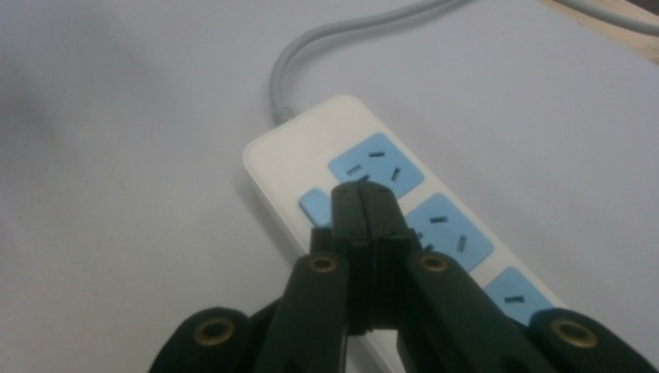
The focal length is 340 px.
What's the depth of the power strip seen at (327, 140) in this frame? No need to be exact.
about 16 centimetres
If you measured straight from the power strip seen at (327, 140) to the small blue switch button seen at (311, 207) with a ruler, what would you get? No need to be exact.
about 4 centimetres
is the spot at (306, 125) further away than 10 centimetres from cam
yes
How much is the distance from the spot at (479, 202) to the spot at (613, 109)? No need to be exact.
about 12 centimetres
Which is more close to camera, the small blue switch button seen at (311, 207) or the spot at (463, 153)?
the small blue switch button seen at (311, 207)
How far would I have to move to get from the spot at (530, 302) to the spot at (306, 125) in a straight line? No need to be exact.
about 12 centimetres
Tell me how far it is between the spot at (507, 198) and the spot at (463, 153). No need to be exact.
about 3 centimetres
